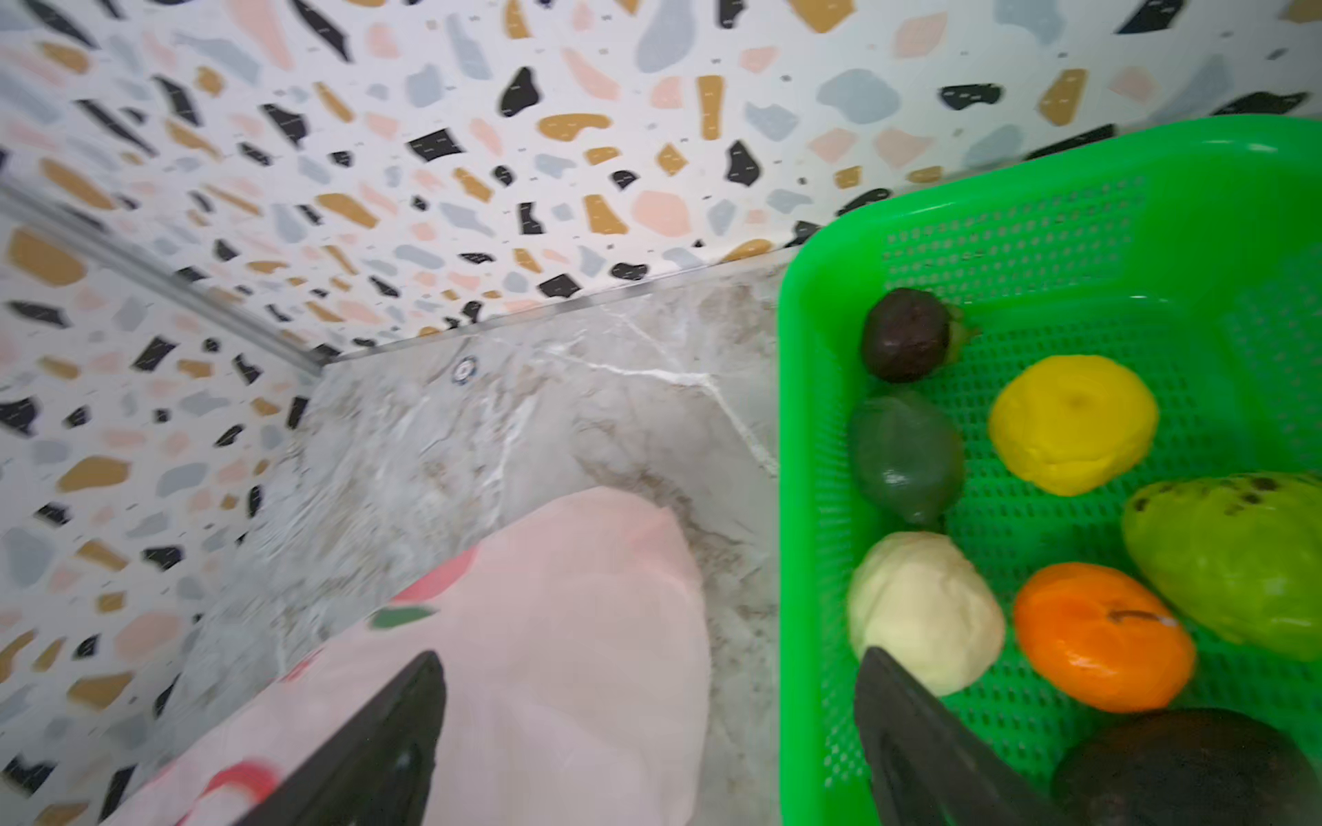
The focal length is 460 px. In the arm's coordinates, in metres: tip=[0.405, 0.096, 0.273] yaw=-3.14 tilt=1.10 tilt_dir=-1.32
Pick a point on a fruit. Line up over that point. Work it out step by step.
Fruit: at (1073, 421)
Where the gripper would land: (794, 703)
Error right in the picture ≈ 0.154 m
Error up in the picture ≈ 0.112 m
Picture right, in the arm's axes = (cos(yaw), sin(yaw)) = (cos(-3.14), sin(-3.14)) = (-1.000, -0.002)
Picture up, in the arm's axes = (-sin(yaw), cos(yaw)) = (0.002, -1.000)
Move = error right · picture right + error up · picture up = 0.154 · (-1.000, -0.002) + 0.112 · (0.002, -1.000) = (-0.154, -0.112) m
Goal = tip + move = (0.405, 0.096) + (-0.154, -0.112) = (0.251, -0.016) m
Distance to move = √((-0.154)² + (-0.112)²) = 0.190 m
Lined up to begin with (within 0.02 m)? 0.190 ≥ 0.02, so no
